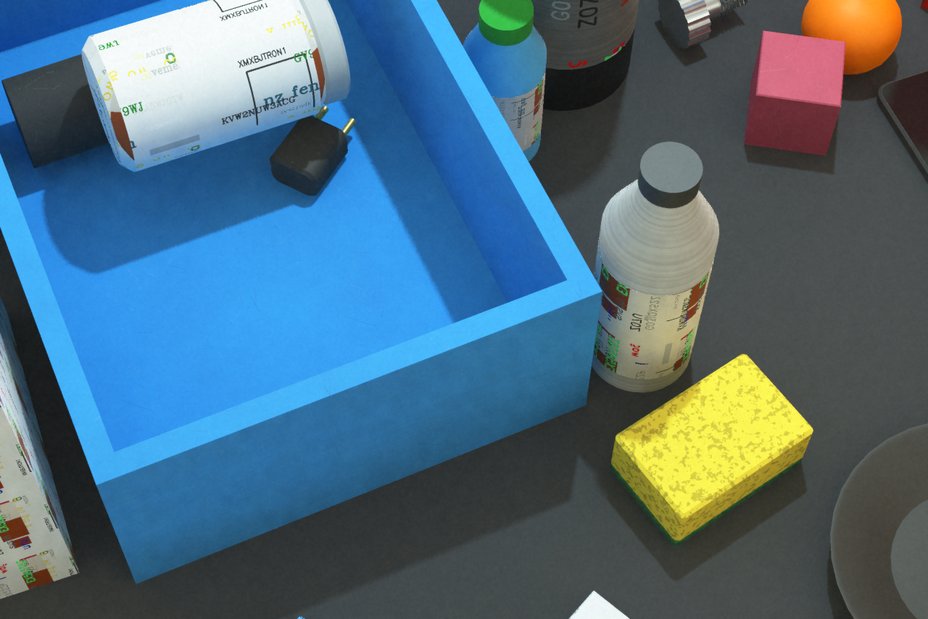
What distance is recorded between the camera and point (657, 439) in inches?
36.01

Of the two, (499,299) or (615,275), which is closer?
(615,275)

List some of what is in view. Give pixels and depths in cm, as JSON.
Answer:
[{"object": "jar", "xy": [213, 75], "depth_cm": 95.0}, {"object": "sponge", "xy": [710, 449], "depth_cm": 91.2}]

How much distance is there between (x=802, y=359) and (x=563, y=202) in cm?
16.8

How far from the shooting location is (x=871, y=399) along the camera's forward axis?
38.24 inches

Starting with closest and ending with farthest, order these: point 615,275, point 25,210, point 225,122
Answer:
point 615,275, point 225,122, point 25,210

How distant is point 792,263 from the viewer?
1017 millimetres

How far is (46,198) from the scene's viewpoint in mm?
1032

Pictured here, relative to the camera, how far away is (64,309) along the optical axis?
0.994m

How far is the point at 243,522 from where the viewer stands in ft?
2.977

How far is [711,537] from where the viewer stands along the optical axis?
92.8cm

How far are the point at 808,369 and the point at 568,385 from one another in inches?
5.65

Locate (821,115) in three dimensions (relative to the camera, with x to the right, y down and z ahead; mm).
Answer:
(208, -113, 1024)

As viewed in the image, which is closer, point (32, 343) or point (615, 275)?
point (615, 275)

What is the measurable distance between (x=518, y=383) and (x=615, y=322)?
6.1 centimetres

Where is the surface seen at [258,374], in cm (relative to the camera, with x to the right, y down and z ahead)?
(-11.4, 3.6, 97.3)

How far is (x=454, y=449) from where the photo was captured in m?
0.943

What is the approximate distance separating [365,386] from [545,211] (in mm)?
133
